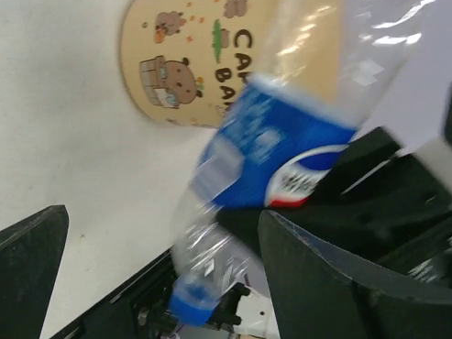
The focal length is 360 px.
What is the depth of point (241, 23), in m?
0.377
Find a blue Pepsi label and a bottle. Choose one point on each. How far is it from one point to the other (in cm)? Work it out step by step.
Blue Pepsi label: pixel (273, 147), depth ≈ 18.5 cm
Bottle: pixel (302, 117), depth ≈ 17.6 cm
Offset across the image ≈ 1.8 cm
Depth offset = 18.5 − 17.6 = 0.9 cm
Total distance = √(offset across the image² + depth offset²) = √(1.8² + 0.9²) = 2.0 cm
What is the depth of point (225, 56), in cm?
39.6
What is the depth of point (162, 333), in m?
0.657
